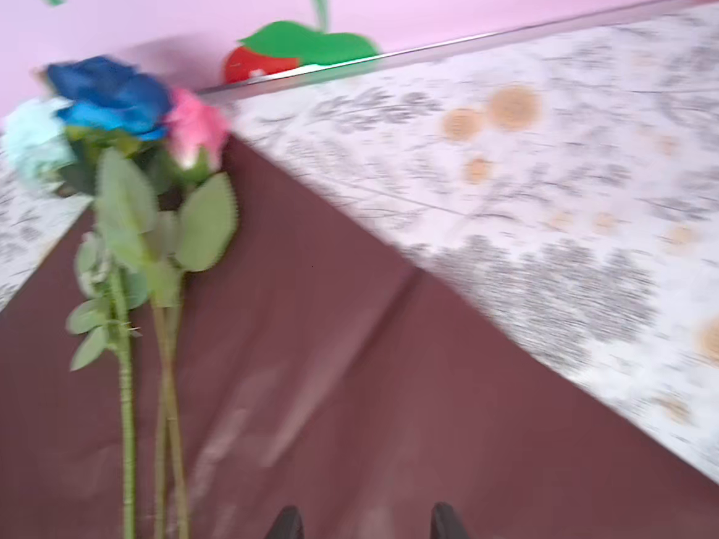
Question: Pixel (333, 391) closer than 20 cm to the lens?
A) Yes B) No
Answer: B

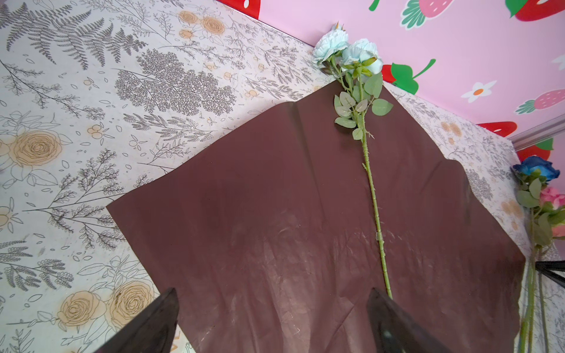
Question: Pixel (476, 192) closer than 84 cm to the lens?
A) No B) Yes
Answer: B

